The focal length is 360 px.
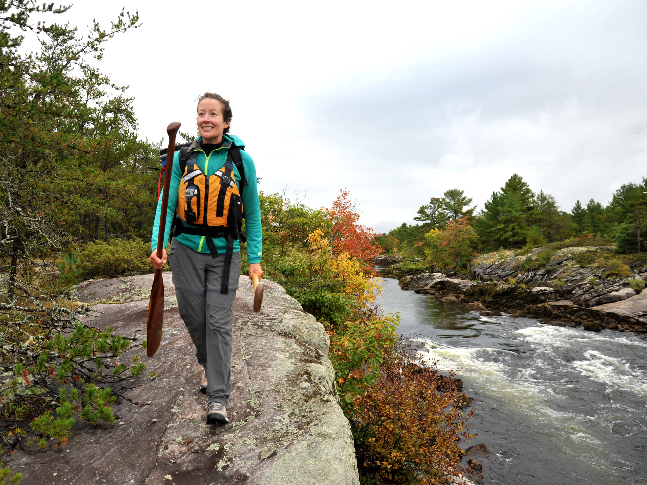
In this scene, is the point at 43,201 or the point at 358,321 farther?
the point at 358,321

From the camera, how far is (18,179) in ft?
17.1

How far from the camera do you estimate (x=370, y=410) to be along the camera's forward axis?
5.51 m

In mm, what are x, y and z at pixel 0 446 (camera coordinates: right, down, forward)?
(-1689, 1064, 1839)

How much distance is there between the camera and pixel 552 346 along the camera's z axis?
543 inches

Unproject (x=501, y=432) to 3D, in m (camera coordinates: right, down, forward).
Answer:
(3.64, 3.90, 7.62)

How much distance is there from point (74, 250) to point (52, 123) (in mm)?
2270

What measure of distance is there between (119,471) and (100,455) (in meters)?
0.20

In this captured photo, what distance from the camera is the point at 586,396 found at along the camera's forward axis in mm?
9443

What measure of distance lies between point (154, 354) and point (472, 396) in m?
8.42

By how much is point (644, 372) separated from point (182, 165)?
557 inches

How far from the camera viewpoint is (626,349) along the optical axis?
13.2 meters

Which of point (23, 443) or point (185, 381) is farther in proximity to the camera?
point (185, 381)

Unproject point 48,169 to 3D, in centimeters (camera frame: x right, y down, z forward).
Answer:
(-466, -124, 600)

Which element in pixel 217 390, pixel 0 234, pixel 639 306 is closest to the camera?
pixel 217 390

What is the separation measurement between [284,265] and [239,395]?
6.58 m

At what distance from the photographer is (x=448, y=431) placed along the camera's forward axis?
549cm

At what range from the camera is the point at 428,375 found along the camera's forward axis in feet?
25.9

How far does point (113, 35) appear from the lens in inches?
285

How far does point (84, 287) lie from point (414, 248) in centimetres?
5289

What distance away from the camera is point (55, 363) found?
2.66m

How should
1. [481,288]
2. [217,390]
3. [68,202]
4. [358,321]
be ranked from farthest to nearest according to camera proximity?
[481,288], [358,321], [68,202], [217,390]
